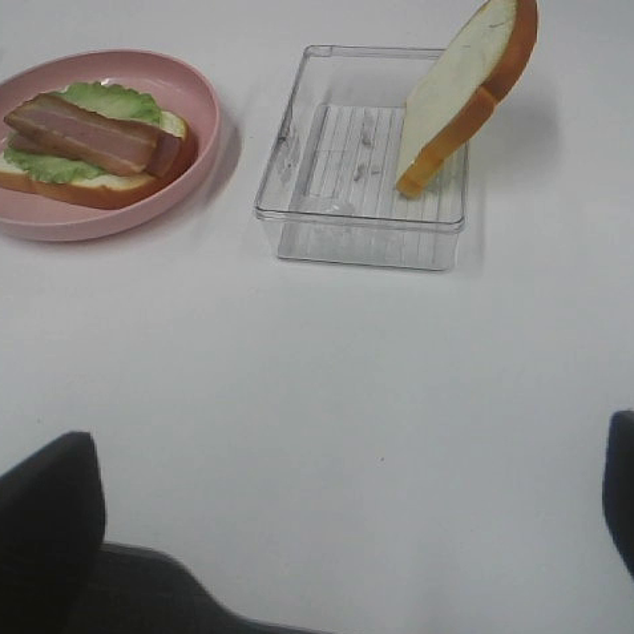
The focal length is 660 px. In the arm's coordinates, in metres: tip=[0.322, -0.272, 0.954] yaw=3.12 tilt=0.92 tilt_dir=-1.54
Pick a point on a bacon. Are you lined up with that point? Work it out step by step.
Bacon: pixel (125, 146)
Where the gripper would land, going straight down: (359, 615)
Error right in the picture ≈ -0.160 m
Error up in the picture ≈ 0.300 m
Picture right, in the arm's axes = (cos(yaw), sin(yaw)) = (cos(3.12), sin(3.12)) = (-1.000, 0.022)
Picture up, in the arm's axes = (-sin(yaw), cos(yaw)) = (-0.022, -1.000)
Move = error right × picture right + error up × picture up = -0.160 × (-1.000, 0.022) + 0.300 × (-0.022, -1.000) = (0.153, -0.304) m
New position = tip + move = (0.322, -0.272) + (0.153, -0.304) = (0.475, -0.576) m
Distance to move = √(0.153² + (-0.304)²) = 0.340 m
Lined up (within 0.02 m)? 0.340 ≥ 0.02, so no
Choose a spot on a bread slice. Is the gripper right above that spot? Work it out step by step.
Bread slice: pixel (451, 103)
Where the gripper would land, going straight down: (359, 615)
Error right in the picture ≈ 0.066 m
Error up in the picture ≈ 0.297 m
Picture right, in the arm's axes = (cos(yaw), sin(yaw)) = (cos(3.12), sin(3.12)) = (-1.000, 0.022)
Picture up, in the arm's axes = (-sin(yaw), cos(yaw)) = (-0.022, -1.000)
Move = error right × picture right + error up × picture up = 0.066 × (-1.000, 0.022) + 0.297 × (-0.022, -1.000) = (-0.073, -0.296) m
New position = tip + move = (0.322, -0.272) + (-0.073, -0.296) = (0.249, -0.568) m
Distance to move = √((-0.073)² + (-0.296)²) = 0.305 m
Lined up (within 0.02 m)? 0.305 ≥ 0.02, so no
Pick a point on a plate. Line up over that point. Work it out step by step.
Plate: pixel (25, 215)
Where the gripper would land, going straight down: (359, 615)
Error right in the picture ≈ -0.235 m
Error up in the picture ≈ 0.264 m
Picture right, in the arm's axes = (cos(yaw), sin(yaw)) = (cos(3.12), sin(3.12)) = (-1.000, 0.022)
Picture up, in the arm's axes = (-sin(yaw), cos(yaw)) = (-0.022, -1.000)
Move = error right × picture right + error up × picture up = -0.235 × (-1.000, 0.022) + 0.264 × (-0.022, -1.000) = (0.229, -0.269) m
New position = tip + move = (0.322, -0.272) + (0.229, -0.269) = (0.551, -0.541) m
Distance to move = √(0.229² + (-0.269)²) = 0.353 m
Lined up before moving (within 0.02 m)? 0.353 ≥ 0.02, so no
